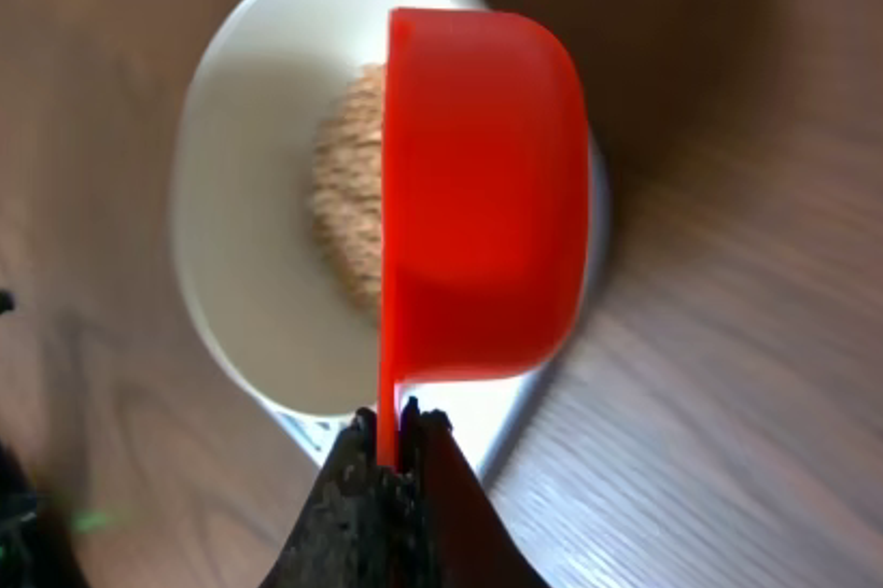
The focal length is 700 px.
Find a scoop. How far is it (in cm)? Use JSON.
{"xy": [483, 128], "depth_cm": 9.4}
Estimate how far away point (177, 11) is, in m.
0.49
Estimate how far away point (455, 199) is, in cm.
9.1
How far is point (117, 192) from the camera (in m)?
0.53
